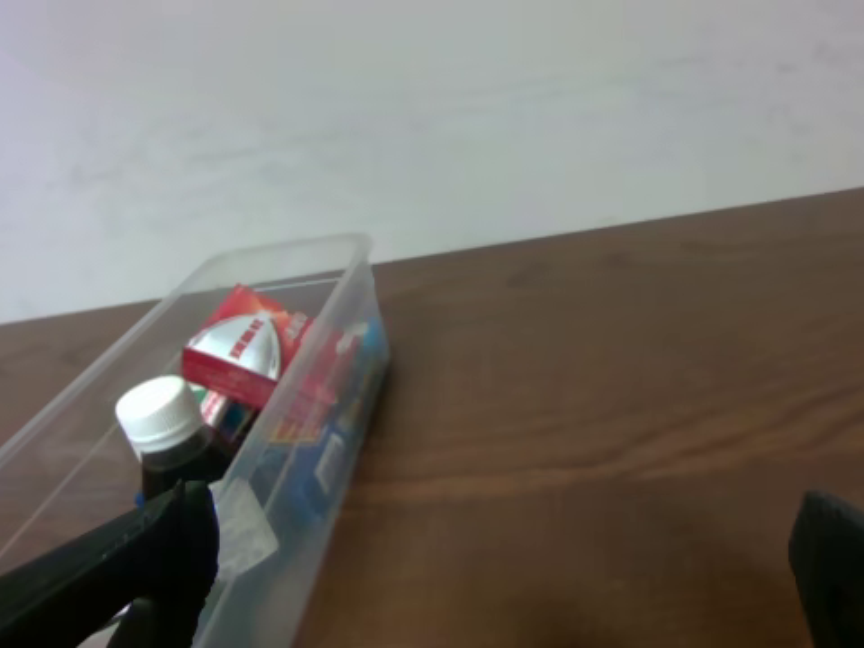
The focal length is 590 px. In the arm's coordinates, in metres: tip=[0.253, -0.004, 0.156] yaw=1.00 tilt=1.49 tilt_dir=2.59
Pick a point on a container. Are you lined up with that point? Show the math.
Container: at (53, 485)
Spot straight below the gripper: below the picture
Offset right in the picture ≈ -0.244 m
Offset up in the picture ≈ 0.142 m
Picture right, in the arm's axes = (cos(yaw), sin(yaw)) = (cos(1.00), sin(1.00)) = (0.540, 0.841)
Picture up, in the arm's axes = (-sin(yaw), cos(yaw)) = (-0.841, 0.540)
Move = offset right · picture right + offset up · picture up = -0.244 · (0.540, 0.841) + 0.142 · (-0.841, 0.540) = (-0.251, -0.129) m
Target = tip + move = (0.253, -0.004) + (-0.251, -0.129) = (0.002, -0.133) m
Length of the move = √((-0.251)² + (-0.129)²) = 0.282 m
Lined up (within 0.02 m)? 0.282 ≥ 0.02, so no
